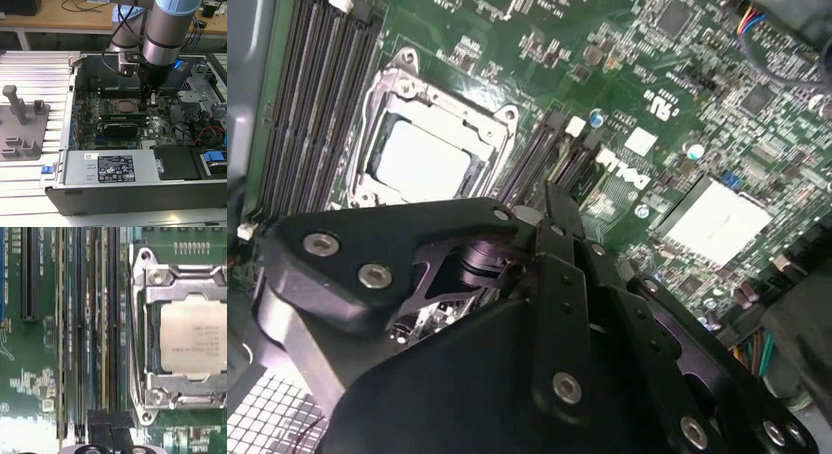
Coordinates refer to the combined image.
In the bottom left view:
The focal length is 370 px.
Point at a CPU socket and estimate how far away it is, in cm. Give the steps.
Pixel: (195, 333)
Opposite edges: (195, 265), (195, 408)
Size in pixels = 408 − 265 = 143 px
Physical size ≈ 8.2 cm
Distance from the camera = focal length × physical size ÷ size in pixels = 370 × 8.2 ÷ 143 = 21.2 cm
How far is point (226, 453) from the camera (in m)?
0.217
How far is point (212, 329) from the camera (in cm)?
21.1
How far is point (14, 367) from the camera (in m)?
0.214
